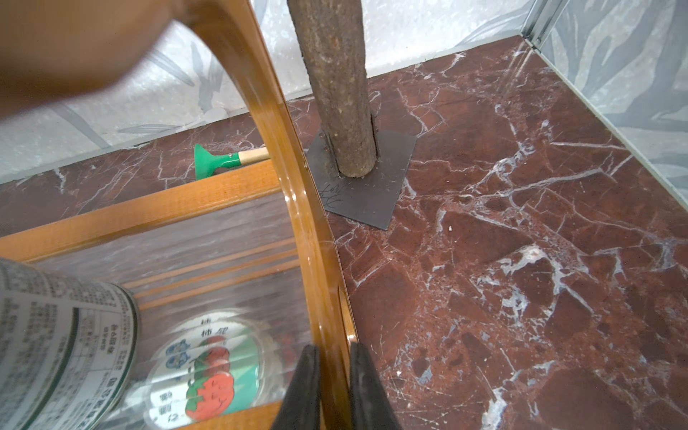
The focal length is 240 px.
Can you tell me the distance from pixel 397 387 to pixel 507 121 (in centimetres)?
35.5

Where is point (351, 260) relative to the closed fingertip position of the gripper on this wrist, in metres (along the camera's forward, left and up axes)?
(0.194, -0.018, 0.003)

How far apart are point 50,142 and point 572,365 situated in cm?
78.4

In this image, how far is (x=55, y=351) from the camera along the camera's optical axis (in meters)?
0.097

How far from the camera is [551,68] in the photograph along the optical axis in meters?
0.374

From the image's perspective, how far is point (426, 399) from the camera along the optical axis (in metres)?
0.228

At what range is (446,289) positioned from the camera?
26.5cm

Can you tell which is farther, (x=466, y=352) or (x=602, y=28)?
(x=602, y=28)

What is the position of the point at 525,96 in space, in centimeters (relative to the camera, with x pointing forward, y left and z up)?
(35.9, -28.1, 16.7)

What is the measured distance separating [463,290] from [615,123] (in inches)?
14.84

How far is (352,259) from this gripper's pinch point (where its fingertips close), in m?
0.196

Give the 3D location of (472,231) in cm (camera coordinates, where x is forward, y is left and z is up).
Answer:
(28.7, -16.2, -1.6)

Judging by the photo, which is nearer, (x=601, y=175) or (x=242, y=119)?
(x=601, y=175)

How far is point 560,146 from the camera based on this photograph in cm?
31.8

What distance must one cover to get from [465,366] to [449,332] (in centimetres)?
3.0

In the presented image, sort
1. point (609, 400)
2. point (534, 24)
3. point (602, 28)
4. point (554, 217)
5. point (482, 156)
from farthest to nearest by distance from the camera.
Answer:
point (534, 24), point (602, 28), point (482, 156), point (554, 217), point (609, 400)

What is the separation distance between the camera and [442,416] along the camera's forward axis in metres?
0.221

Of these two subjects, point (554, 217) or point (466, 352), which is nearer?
point (466, 352)

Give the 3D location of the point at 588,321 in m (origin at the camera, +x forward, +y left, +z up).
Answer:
(0.237, -0.248, -0.095)

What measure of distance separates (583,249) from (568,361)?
0.113 m

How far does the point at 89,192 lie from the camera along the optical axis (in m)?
0.389

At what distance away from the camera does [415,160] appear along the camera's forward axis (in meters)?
0.337

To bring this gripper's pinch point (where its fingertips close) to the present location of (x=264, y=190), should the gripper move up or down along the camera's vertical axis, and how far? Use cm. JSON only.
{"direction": "up", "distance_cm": 6.8}

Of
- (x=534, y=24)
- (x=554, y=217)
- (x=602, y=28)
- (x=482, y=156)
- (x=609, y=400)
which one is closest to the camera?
(x=609, y=400)

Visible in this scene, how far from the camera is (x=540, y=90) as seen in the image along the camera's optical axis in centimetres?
35.9

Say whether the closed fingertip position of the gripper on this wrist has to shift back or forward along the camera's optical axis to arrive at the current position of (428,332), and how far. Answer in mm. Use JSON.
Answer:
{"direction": "forward", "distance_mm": 155}

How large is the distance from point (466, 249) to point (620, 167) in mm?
221
